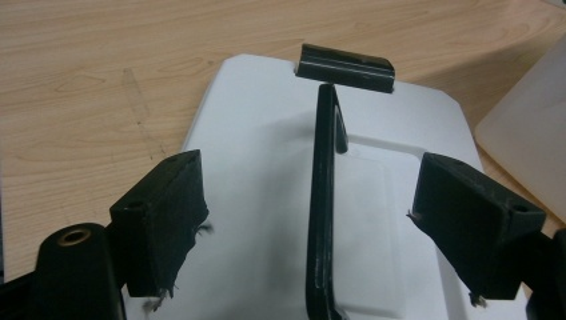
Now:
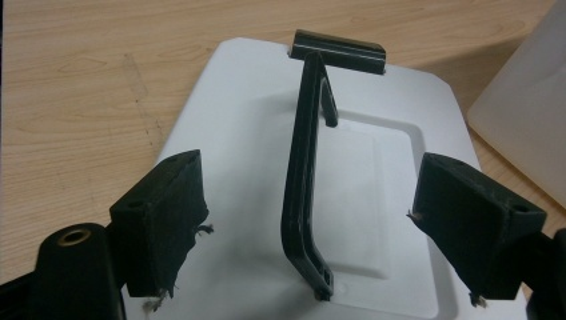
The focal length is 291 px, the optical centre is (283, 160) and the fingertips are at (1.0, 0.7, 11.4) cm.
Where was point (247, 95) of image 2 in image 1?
[256, 119]
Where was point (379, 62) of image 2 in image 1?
[388, 79]
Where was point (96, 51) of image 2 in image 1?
[94, 67]
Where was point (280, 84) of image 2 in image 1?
[289, 107]
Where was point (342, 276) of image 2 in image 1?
[357, 317]
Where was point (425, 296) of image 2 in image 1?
out of view
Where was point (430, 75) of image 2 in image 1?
[439, 92]
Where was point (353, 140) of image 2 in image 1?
[364, 168]
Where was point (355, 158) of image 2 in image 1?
[367, 187]
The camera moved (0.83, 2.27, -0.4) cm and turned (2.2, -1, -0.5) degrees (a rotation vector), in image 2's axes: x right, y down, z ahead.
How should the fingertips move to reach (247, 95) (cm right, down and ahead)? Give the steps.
In image 1: (256, 119)
Lens distortion: small
With the camera's turn undone = (256, 119) rotated by (-2.2, 1, 0.5) degrees = (262, 130)
Shift in y = 130 - 95 = 35 px
Pixels from centre = 130 - 160 = -30 px
Depth = (focal length × move down - pixels from centre × move ahead) / shift = (291 × 2.27 - (-30) × (-0.4)) / 35 = (660.57 - 12) / 35 = 648.57 / 35 = 18.5 cm
Right of the camera = (x - centre x) × depth / focal length = (247 - 283) × 18.5 / 291 = -2.3 cm
Down from the camera = (y - centre y) × depth / focal length = (95 - 160) × 18.5 / 291 = -4.1 cm
From the fingertips = (right, down, depth) - fingertips = (-2.3, -4.1, 18.5) - (1.0, 0.7, 11.4) = (-3.3, -4.8, 7.1) cm
Is that point where the fingertips would close? no
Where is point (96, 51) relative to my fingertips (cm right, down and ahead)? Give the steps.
In image 1: (94, 67)
Lens distortion: small
With the camera's turn undone = (94, 67) rotated by (-2.2, 1, 0.5) degrees = (104, 79)
Shift in y = 79 - 51 = 28 px
Pixels from centre = 79 - 160 = -81 px
Depth = (focal length × move down - pixels from centre × move ahead) / shift = (291 × 2.27 - (-81) × (-0.4)) / 28 = (660.57 - 32.4) / 28 = 628.17 / 28 = 22.4 cm
Right of the camera ≈ -14.5 cm
Down from the camera ≈ -8.6 cm
From the fingertips = (right, down, depth) - fingertips = (-14.5, -8.6, 22.4) - (1.0, 0.7, 11.4) = (-15.5, -9.3, 11.0) cm
Is that point where the fingertips would close? no
